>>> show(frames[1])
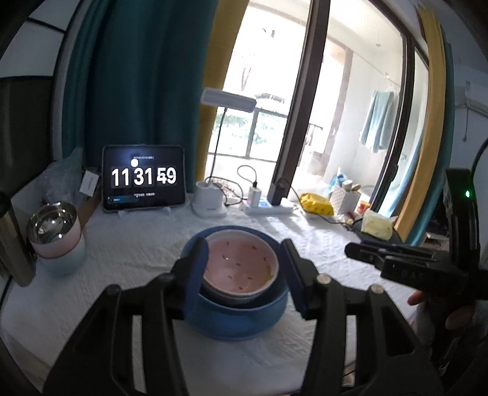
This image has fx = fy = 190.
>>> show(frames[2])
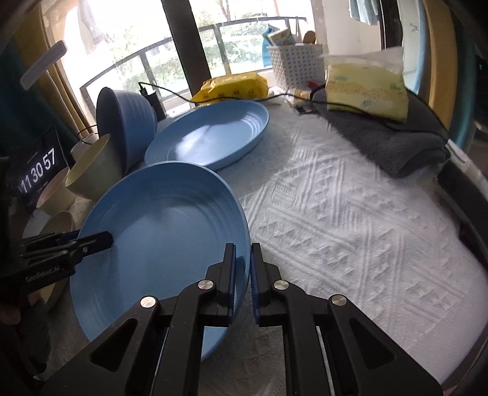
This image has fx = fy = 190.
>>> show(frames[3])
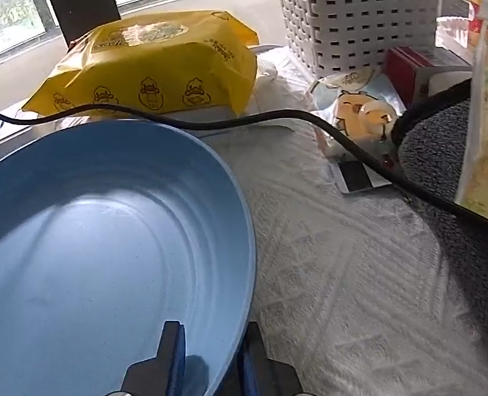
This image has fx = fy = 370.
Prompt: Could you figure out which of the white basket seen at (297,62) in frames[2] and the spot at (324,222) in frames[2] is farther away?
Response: The white basket seen at (297,62) in frames[2].

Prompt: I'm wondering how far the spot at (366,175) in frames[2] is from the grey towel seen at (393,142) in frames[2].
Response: 5.6 cm.

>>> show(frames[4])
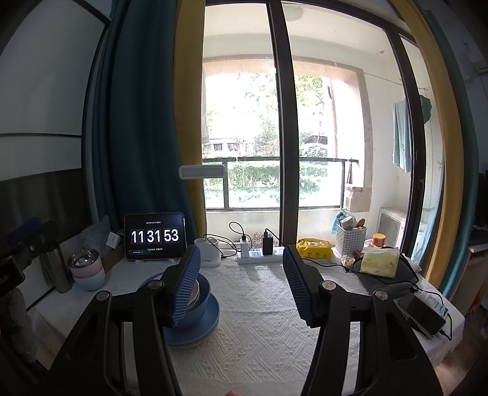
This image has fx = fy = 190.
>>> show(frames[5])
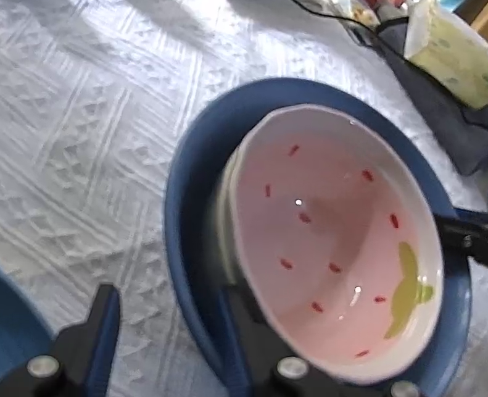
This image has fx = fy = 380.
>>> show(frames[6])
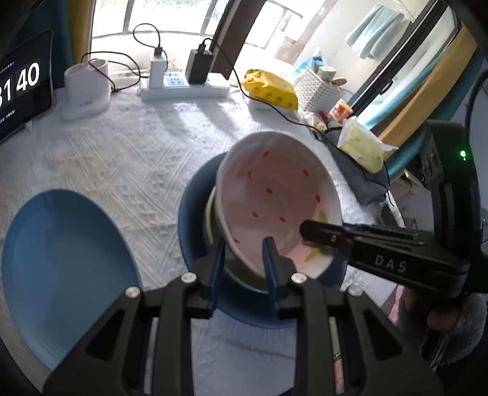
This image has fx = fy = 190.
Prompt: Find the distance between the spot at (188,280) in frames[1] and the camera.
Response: 7.6 cm.

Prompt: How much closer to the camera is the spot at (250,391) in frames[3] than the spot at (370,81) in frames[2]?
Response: 7.9 cm.

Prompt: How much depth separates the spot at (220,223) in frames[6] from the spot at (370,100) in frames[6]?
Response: 64.7 cm.

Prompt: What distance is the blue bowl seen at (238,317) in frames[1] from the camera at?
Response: 19.5 cm.

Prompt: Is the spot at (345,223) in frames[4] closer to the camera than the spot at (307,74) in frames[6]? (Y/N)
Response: N.

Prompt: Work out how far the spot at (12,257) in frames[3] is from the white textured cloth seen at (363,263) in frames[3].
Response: 17.1 cm.

